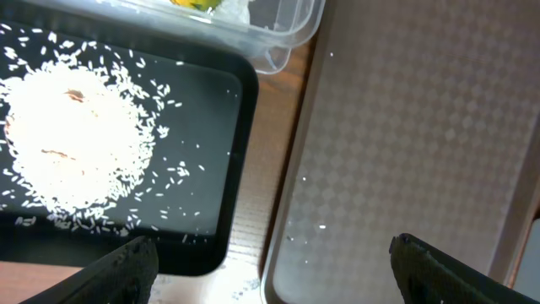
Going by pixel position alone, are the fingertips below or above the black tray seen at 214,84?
Below

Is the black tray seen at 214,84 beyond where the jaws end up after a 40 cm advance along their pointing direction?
No

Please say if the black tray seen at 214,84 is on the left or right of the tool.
left

